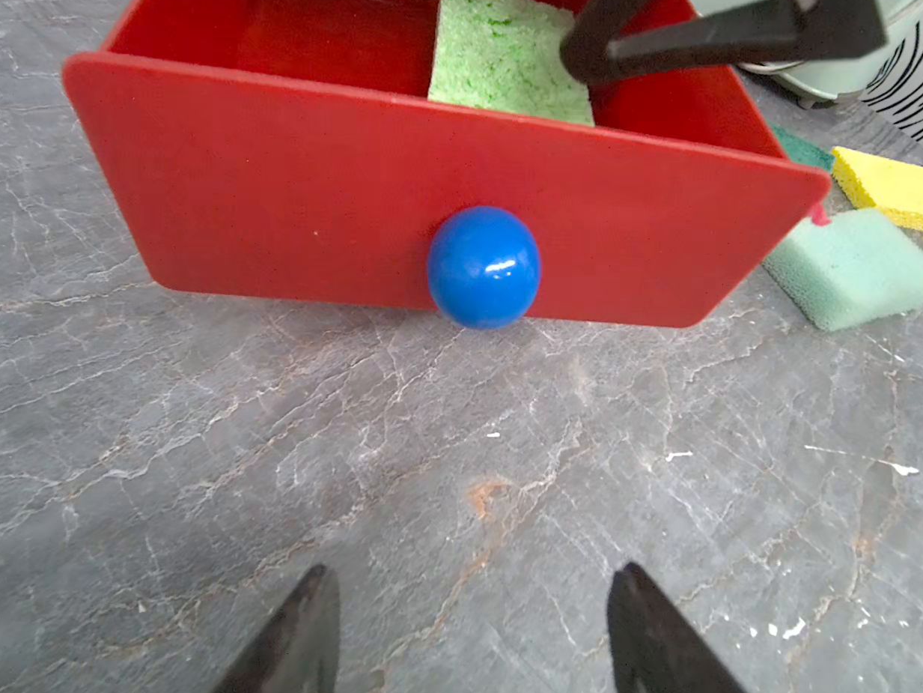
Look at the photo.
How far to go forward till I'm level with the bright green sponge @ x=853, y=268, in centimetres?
about 23.5 cm

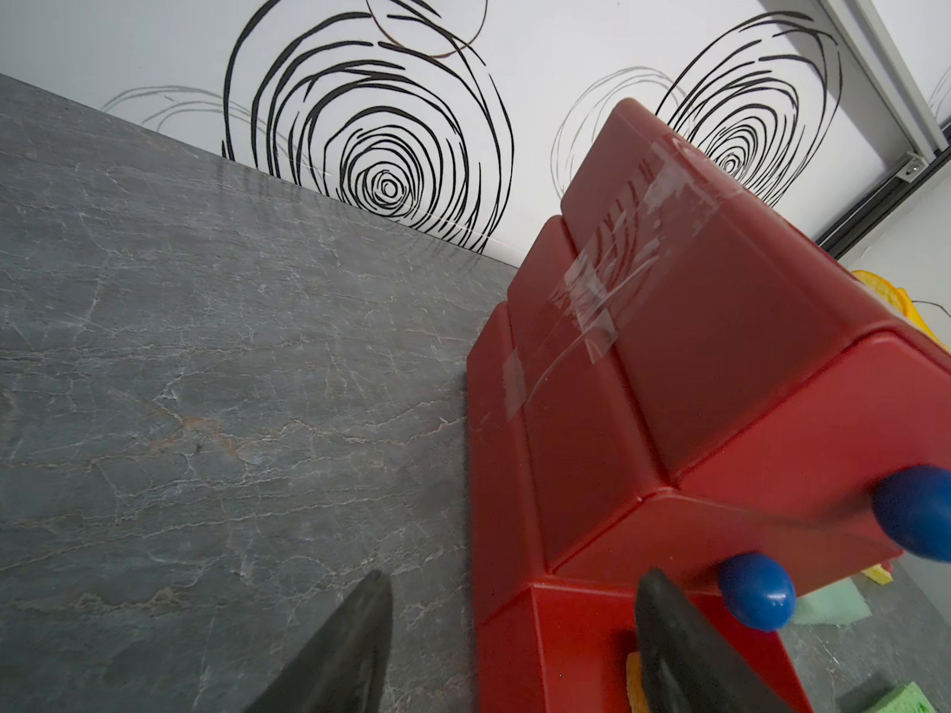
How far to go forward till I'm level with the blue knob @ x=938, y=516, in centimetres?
about 3.0 cm

